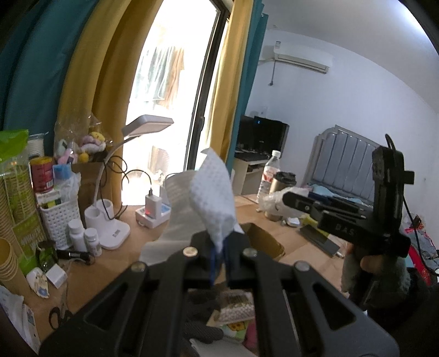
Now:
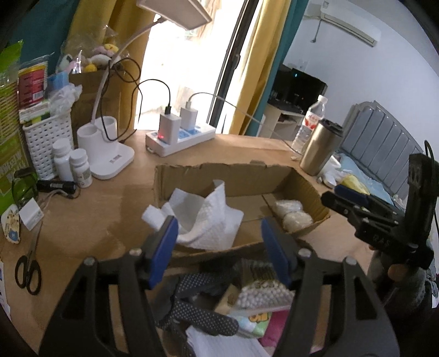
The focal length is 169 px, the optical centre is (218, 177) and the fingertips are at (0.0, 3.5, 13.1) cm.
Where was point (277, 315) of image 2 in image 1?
[251, 325]
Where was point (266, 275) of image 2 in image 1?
[237, 300]
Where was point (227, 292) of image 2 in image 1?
[212, 314]
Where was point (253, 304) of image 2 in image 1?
[230, 318]
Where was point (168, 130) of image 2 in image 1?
[153, 208]
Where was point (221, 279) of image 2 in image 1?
[207, 305]
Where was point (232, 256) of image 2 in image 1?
[213, 291]
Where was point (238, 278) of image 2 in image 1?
[219, 305]
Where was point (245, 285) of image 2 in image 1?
[222, 307]
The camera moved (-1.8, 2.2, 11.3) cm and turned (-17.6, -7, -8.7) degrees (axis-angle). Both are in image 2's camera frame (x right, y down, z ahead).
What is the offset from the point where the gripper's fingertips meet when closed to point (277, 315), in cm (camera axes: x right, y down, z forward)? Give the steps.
In image 1: (251, 325)
Lens distortion: too large to triangulate
Depth by eye ≈ 13.8 cm
Right of the camera ≈ 6.9 cm
Down from the camera ≈ 16.1 cm
Offset = (right, down, depth) − fingertips = (6.9, 16.1, 13.8) − (0.0, 3.5, 13.1) = (6.9, 12.6, 0.7) cm
Between the fingers? no
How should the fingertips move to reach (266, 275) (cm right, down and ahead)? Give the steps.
In image 1: (237, 300)
Lens distortion: too large to triangulate
Depth by eye ≈ 16.3 cm
Right of the camera ≈ 5.5 cm
Down from the camera ≈ 11.1 cm
Offset = (right, down, depth) − fingertips = (5.5, 11.1, 16.3) − (0.0, 3.5, 13.1) = (5.5, 7.6, 3.2) cm
Between the fingers? no
